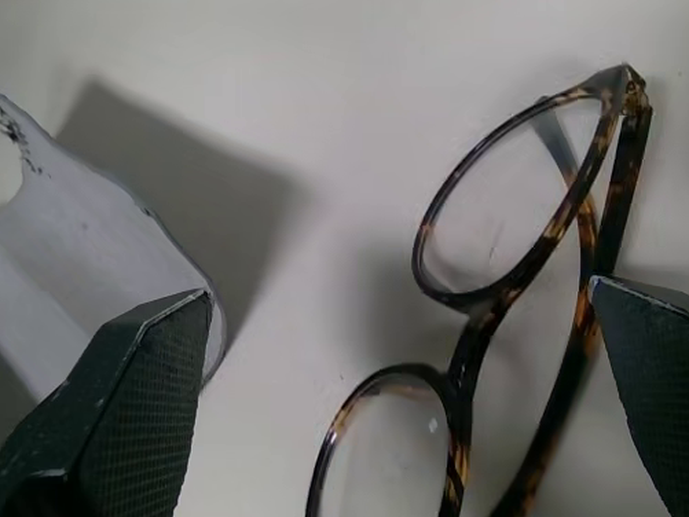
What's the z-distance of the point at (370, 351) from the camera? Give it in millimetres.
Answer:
137
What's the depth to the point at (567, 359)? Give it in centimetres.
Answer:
11.2
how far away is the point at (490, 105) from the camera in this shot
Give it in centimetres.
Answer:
14.5
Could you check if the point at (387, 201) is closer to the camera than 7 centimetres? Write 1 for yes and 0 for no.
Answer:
0
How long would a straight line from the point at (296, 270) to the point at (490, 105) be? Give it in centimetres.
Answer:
7.0
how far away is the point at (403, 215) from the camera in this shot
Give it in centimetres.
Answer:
14.7
